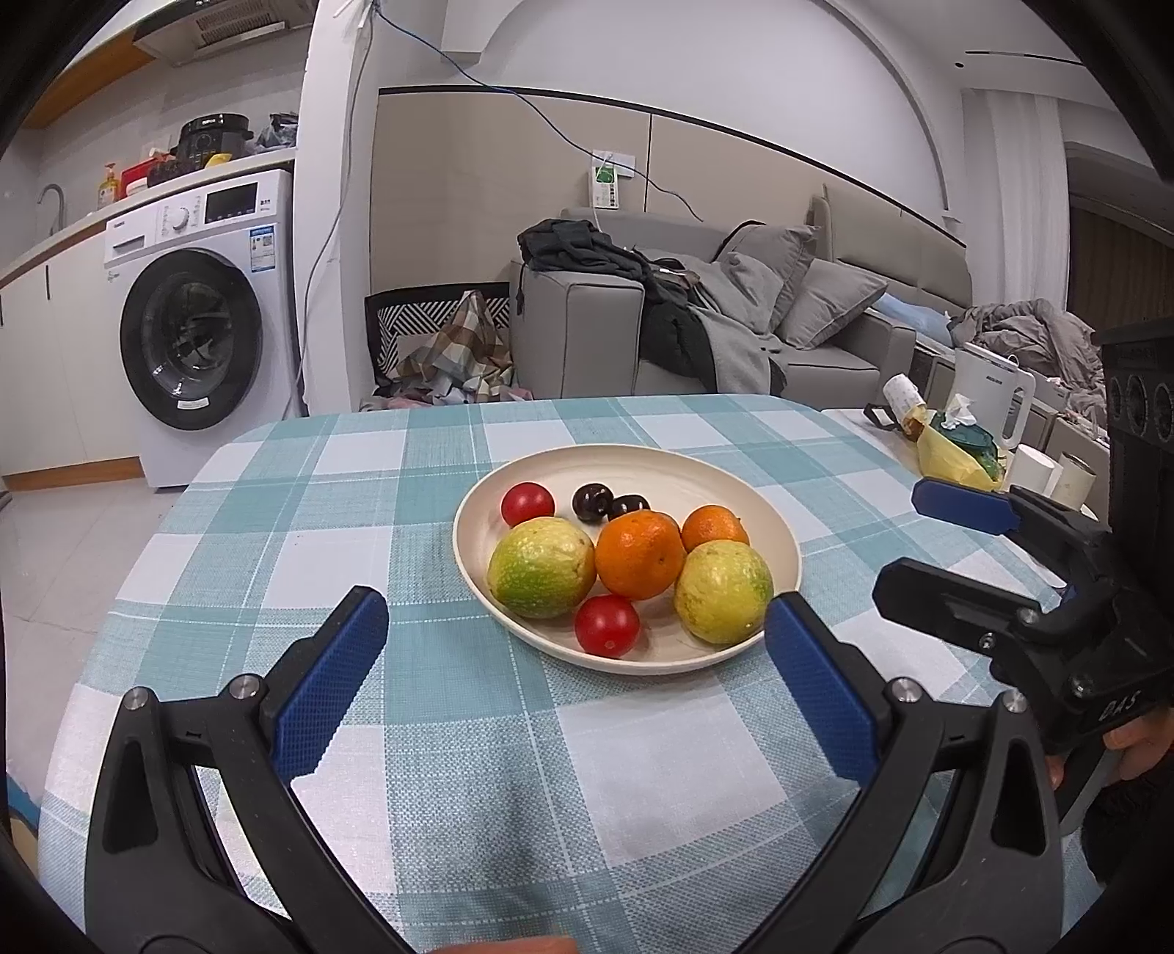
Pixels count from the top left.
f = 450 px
The side of the image the yellow bag @ (939, 459) must move toward to reach the cream plate @ (679, 485) is the left.
the smaller orange @ (711, 521) is the destination; in depth from the camera, the yellow bag @ (939, 459) goes closer
Sliding the teal-and-white checked cloth @ (495, 789) over to the cream plate @ (679, 485) would move it in the image in this vertical direction: up.
Since the teal-and-white checked cloth @ (495, 789) won't move, the yellow bag @ (939, 459) must go to the left in the image to meet it.
